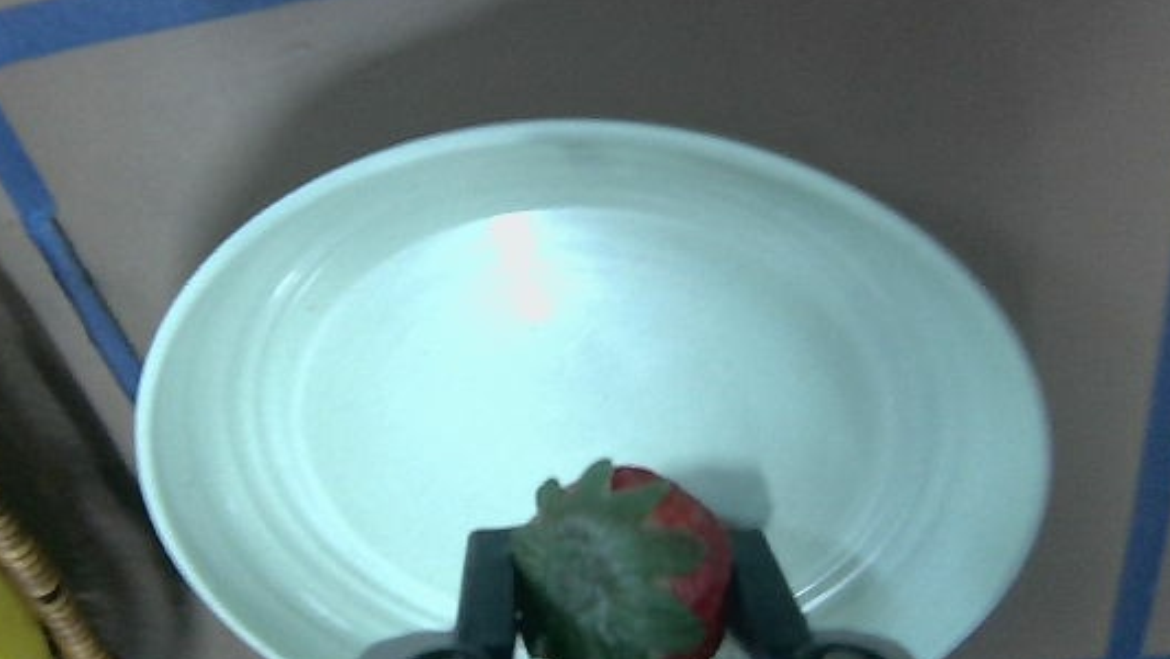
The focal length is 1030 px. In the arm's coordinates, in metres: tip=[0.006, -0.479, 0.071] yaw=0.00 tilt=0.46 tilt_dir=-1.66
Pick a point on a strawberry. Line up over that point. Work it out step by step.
Strawberry: at (624, 559)
Going straight down, the gripper lands at: (619, 584)
Offset right in the picture: about 0.000 m
Offset up in the picture: about 0.017 m
Picture right, in the arm's axes = (cos(yaw), sin(yaw)) = (cos(0.00), sin(0.00)) = (1.000, 0.000)
Picture up, in the arm's axes = (-sin(yaw), cos(yaw)) = (0.000, 1.000)
Move = offset right * picture right + offset up * picture up = 0.000 * (1.000, 0.000) + 0.017 * (0.000, 1.000) = (0.000, 0.017) m
Target = tip + move = (0.006, -0.479) + (0.000, 0.017) = (0.006, -0.462) m
Length of the move = sqrt(0.000^2 + 0.017^2) = 0.017 m
Lined up before the move (within 0.02 m)? 0.017 < 0.02, so yes
